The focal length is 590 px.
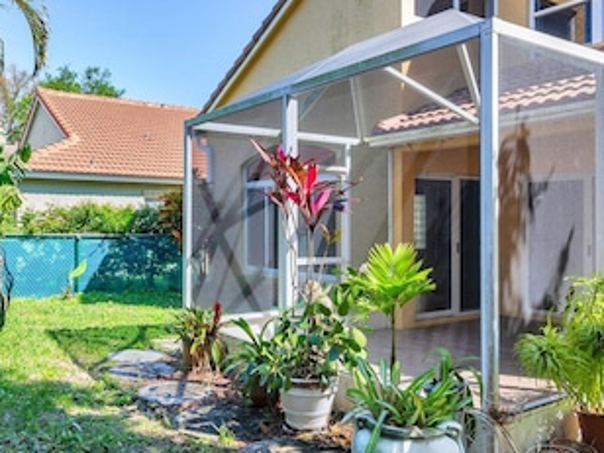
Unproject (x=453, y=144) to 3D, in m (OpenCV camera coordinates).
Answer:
(2.09, -1.15, 8.40)

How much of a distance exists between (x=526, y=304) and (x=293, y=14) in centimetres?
918

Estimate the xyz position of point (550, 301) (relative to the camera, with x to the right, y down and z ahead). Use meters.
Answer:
(2.16, 0.65, 5.36)

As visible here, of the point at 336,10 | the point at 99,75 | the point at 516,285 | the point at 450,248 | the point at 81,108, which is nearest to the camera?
the point at 516,285

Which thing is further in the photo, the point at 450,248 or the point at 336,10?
the point at 336,10

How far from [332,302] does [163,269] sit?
10523 millimetres

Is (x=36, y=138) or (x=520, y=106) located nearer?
(x=520, y=106)

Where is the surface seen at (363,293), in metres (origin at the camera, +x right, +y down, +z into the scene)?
(0.55, 0.61, 5.43)

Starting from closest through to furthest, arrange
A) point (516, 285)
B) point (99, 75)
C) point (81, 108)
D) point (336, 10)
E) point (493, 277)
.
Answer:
point (493, 277)
point (516, 285)
point (336, 10)
point (81, 108)
point (99, 75)

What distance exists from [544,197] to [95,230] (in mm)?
13556

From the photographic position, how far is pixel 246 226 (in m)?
8.66

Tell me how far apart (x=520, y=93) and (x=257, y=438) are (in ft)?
12.3

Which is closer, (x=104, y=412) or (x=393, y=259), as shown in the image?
(x=393, y=259)

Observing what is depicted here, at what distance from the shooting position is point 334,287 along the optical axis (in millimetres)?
5617

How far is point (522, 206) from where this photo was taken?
5.17m

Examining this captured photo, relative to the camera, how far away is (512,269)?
513 centimetres

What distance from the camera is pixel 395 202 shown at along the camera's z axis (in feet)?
29.6

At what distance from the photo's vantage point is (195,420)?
5799mm

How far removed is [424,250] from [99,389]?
508cm

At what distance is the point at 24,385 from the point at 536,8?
10.6 metres

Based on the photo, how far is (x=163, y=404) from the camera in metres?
6.23

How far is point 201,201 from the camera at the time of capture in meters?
8.73

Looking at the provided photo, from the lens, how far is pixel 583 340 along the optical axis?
15.3ft
